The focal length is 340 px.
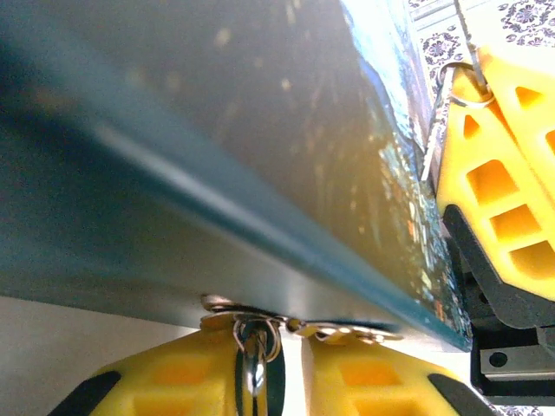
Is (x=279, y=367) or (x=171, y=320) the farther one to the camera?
(x=171, y=320)

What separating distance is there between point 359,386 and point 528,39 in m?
0.696

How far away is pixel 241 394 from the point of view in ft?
0.222

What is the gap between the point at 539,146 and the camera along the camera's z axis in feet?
0.249

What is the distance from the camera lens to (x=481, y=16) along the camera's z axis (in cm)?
58.2

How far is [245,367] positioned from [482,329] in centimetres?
10.2

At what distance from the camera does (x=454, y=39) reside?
23.64 inches

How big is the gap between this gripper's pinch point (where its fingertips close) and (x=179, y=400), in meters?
0.039

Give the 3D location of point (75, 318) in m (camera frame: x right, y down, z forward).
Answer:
(-0.047, 0.026, 0.080)

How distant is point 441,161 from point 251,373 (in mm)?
70

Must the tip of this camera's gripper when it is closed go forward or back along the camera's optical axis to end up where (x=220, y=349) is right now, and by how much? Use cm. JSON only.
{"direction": "back", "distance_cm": 2.2}

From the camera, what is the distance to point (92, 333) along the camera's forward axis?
83 millimetres

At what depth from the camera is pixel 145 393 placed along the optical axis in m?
0.058

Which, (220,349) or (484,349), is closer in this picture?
(220,349)

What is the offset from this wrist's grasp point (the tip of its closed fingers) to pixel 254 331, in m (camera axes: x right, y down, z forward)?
(-0.004, -0.010, -0.026)

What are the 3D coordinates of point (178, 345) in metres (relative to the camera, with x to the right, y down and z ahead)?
(-0.020, 0.029, 0.074)

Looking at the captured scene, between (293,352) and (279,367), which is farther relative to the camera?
(293,352)

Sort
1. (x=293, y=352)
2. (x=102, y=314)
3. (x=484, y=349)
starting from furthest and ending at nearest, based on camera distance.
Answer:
(x=293, y=352) → (x=484, y=349) → (x=102, y=314)

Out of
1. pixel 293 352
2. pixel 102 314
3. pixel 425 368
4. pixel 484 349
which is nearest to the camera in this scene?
pixel 425 368

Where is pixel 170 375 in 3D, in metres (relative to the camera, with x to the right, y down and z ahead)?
(-0.019, 0.032, 0.065)

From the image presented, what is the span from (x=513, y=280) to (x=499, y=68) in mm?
54

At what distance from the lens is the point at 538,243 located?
3.50 inches

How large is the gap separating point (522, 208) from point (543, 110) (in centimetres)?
2.4

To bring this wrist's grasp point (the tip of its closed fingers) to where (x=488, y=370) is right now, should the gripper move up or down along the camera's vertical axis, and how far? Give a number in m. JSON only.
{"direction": "down", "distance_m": 0.020}

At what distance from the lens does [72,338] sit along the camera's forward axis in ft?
0.259

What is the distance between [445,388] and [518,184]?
51mm

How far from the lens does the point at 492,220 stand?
0.088 m
